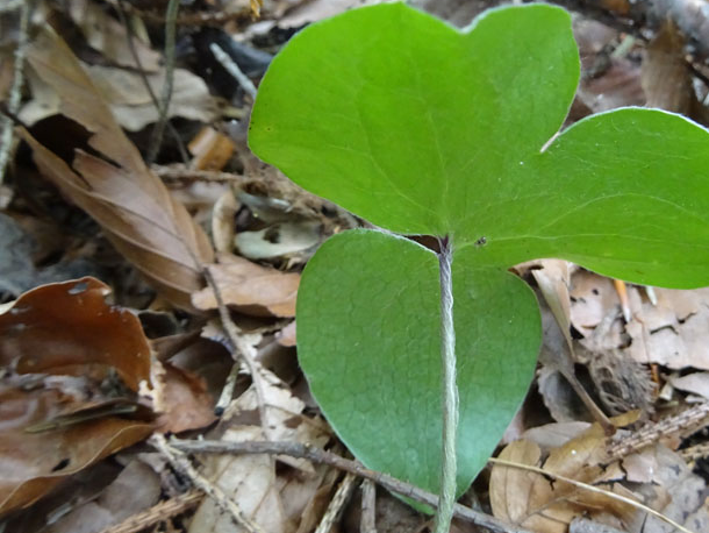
<question>From this vantage point, how far off is the twig at (694,418), in millimetres?</question>
<answer>130 millimetres</answer>
<question>From this vantage point, how far off is the surface at (477,198), in millimetres?</question>
<answer>95 millimetres</answer>
<question>From this vantage point, how far off is the surface at (587,160), in millimetres?</question>
<answer>91 millimetres</answer>
